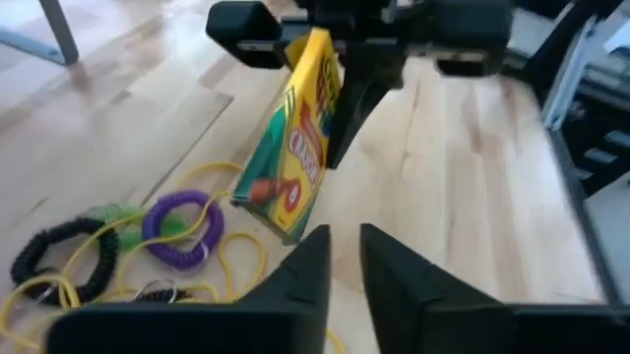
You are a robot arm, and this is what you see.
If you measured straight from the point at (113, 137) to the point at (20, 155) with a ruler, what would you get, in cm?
It's about 5.8 cm.
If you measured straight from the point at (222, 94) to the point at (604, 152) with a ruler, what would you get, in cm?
It's about 61.9 cm.
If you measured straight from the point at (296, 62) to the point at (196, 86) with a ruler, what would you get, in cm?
It's about 16.0 cm.
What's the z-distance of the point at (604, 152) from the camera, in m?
Close to 0.532 m.
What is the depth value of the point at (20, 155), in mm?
The depth is 220 mm.
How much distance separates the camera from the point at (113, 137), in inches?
Looks like 9.8 in.
